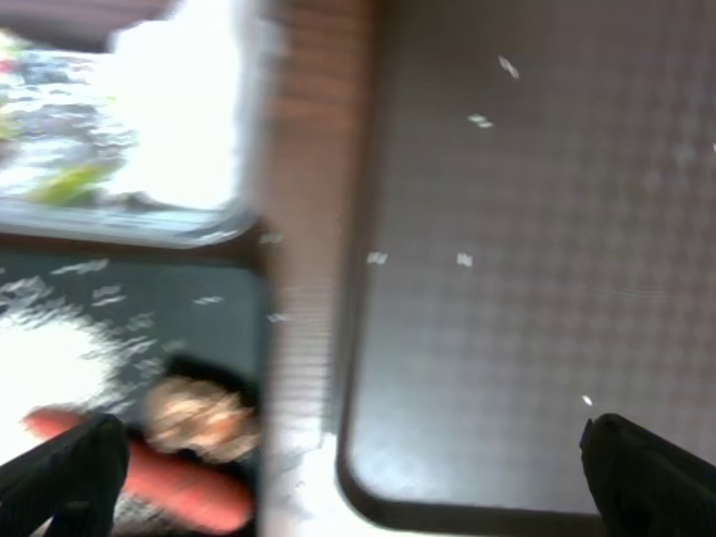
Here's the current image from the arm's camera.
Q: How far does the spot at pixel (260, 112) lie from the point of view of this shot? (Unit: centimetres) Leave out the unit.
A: 26.9
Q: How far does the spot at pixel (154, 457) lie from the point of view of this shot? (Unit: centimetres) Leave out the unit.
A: 27.6
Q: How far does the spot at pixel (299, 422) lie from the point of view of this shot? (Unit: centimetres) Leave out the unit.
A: 29.6
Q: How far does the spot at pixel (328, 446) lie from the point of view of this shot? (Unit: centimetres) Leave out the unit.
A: 30.0
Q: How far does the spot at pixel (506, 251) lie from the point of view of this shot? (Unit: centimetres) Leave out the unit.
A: 28.8
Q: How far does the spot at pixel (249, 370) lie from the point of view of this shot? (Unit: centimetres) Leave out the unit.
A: 28.8
